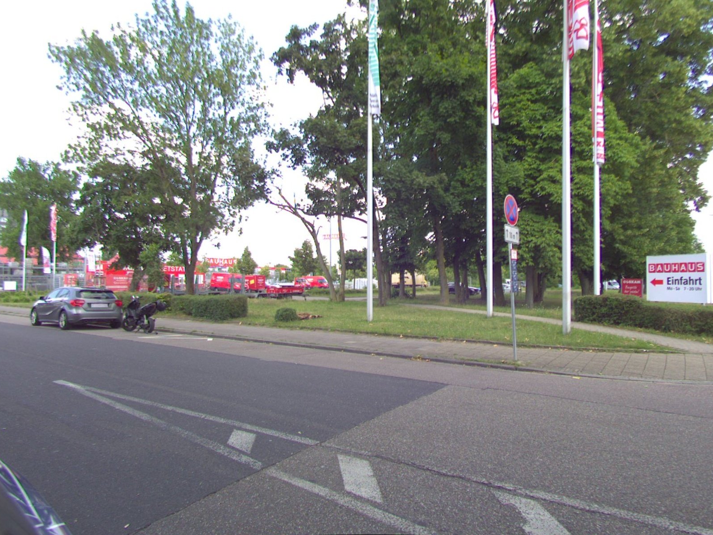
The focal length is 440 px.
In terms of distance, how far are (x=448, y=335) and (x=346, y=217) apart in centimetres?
1238

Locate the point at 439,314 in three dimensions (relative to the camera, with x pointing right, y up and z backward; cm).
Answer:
(332, -185, -1767)

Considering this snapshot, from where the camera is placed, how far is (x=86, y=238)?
3320 cm

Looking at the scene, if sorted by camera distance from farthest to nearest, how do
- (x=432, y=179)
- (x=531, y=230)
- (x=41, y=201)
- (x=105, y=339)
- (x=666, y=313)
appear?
(x=41, y=201) → (x=531, y=230) → (x=432, y=179) → (x=105, y=339) → (x=666, y=313)

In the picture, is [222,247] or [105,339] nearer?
[105,339]

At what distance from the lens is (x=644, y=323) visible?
12.8m

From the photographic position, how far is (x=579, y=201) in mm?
19320

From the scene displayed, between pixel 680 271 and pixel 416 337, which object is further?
pixel 680 271

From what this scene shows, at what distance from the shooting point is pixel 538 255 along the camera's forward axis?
19988mm

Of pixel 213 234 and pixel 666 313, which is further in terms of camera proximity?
pixel 213 234

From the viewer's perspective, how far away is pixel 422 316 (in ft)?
58.5

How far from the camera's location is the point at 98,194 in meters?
35.2

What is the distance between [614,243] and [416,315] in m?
12.6

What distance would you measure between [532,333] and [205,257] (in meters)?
53.1

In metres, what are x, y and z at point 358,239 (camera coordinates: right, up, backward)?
(0.22, 2.05, -33.84)

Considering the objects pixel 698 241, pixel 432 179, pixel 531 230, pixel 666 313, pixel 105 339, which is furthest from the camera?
pixel 698 241

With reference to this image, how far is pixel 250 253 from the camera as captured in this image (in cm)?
6443

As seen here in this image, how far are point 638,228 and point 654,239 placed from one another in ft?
6.40

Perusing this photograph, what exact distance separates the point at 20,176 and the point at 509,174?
84310 mm

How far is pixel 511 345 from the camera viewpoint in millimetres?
10105

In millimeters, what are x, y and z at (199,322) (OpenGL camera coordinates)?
(-5981, -2020, -17215)

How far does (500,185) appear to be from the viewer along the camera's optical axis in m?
19.2

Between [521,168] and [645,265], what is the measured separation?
956 centimetres
